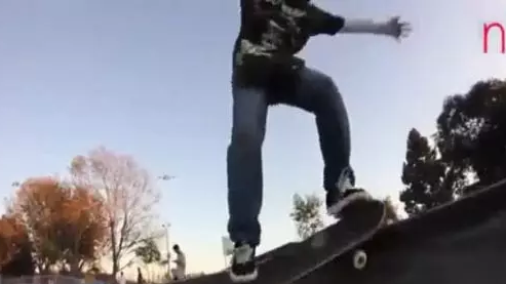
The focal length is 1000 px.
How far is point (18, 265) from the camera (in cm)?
437.8
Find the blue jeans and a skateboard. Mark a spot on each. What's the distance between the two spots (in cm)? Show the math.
Blue jeans: at (254, 133), depth ≈ 416.4 cm
Skateboard: at (311, 257), depth ≈ 408.6 cm
Difference across the image ≈ 56.7 cm
Depth difference = 416.4 - 408.6 = 7.8 cm
Total distance = sqrt(difference across the image^2 + depth difference^2) = sqrt(56.7^2 + 7.8^2) = 57.2 cm
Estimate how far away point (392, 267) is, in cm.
407.4
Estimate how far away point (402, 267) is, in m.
4.059
